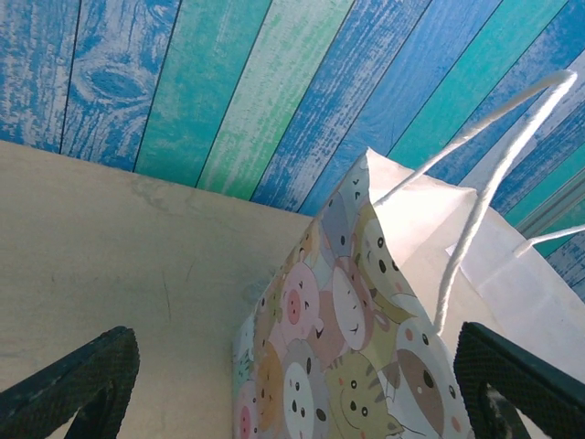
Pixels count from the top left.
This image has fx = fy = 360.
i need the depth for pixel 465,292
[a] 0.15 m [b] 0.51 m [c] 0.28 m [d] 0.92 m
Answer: [c]
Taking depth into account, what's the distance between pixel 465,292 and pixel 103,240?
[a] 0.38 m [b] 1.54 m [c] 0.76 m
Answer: [a]
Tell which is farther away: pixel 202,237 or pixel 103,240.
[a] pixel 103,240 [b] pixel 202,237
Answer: [b]
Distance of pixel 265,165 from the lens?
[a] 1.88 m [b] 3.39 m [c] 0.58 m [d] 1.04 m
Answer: [c]
